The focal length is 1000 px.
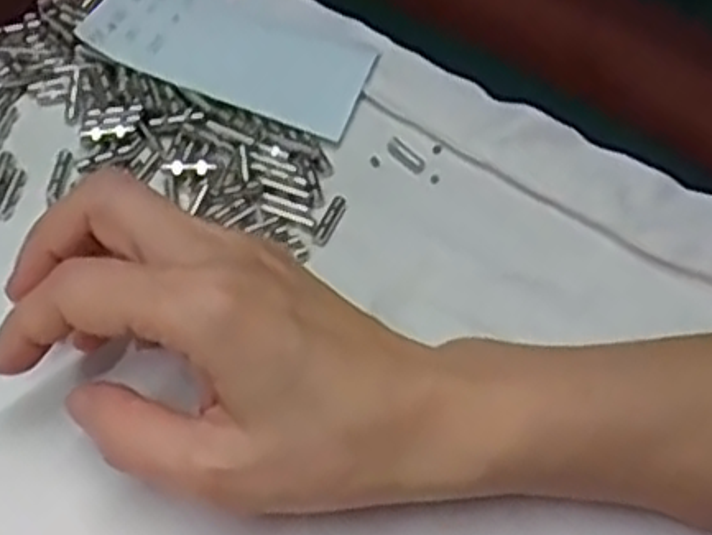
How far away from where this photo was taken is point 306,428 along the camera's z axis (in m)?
0.25

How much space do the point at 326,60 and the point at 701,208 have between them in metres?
0.15

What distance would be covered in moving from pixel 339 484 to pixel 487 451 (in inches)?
1.52

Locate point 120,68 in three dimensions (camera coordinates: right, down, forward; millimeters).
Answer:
(-88, -74, 370)

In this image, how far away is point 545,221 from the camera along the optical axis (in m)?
0.35

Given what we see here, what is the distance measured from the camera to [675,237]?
0.35m

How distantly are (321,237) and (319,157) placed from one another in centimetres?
3.3

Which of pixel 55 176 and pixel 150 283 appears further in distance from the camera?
pixel 55 176

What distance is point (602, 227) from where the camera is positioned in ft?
1.16

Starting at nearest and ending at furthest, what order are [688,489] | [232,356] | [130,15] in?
[232,356], [688,489], [130,15]

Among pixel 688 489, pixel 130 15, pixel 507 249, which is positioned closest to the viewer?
pixel 688 489

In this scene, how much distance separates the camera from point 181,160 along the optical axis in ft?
1.17

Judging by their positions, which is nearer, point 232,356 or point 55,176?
point 232,356

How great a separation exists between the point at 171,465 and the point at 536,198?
6.83 inches

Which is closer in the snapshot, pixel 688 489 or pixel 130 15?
pixel 688 489

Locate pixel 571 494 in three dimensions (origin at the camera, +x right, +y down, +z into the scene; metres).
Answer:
(0.058, 0.061, 0.270)

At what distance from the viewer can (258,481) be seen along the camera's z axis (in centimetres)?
24.9

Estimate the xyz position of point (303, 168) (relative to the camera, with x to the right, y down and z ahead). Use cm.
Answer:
(-1.9, -3.6, 36.0)

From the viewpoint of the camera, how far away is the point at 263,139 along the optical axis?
14.35 inches

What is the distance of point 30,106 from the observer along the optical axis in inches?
14.43

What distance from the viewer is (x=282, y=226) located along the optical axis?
343 millimetres

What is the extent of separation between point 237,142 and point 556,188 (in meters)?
0.12
